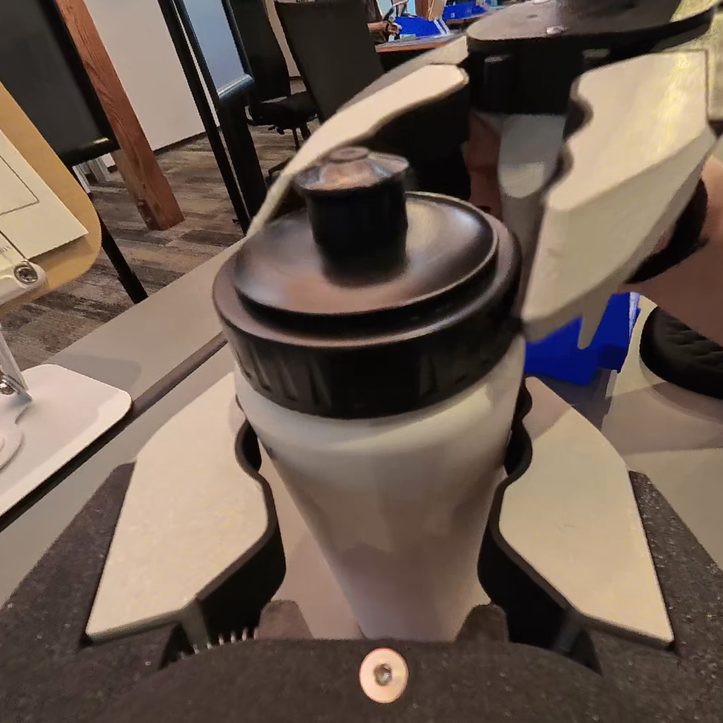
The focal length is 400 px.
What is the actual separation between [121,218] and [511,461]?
381.9 centimetres

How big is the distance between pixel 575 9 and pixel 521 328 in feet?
0.418

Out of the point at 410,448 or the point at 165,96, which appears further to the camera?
the point at 165,96

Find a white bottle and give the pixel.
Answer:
(376, 497)

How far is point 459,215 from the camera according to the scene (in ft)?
0.276

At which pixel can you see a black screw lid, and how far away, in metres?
(366,293), 0.068 metres

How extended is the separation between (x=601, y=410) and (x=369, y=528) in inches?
10.95

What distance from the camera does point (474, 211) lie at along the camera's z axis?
86mm

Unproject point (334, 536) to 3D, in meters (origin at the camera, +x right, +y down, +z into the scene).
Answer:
(-0.007, 0.048, 0.104)

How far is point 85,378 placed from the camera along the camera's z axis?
420 mm

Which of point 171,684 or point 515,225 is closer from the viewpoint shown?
point 171,684

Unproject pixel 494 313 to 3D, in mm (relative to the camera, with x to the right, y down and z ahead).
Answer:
(24, -8, 69)

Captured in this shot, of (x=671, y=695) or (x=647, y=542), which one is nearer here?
(x=671, y=695)

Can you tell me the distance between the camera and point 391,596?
116 millimetres

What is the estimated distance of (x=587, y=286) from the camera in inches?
2.68

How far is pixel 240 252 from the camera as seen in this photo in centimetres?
8.6

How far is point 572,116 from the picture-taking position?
101 millimetres

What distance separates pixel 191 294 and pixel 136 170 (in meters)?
2.645

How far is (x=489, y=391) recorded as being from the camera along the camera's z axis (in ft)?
0.254
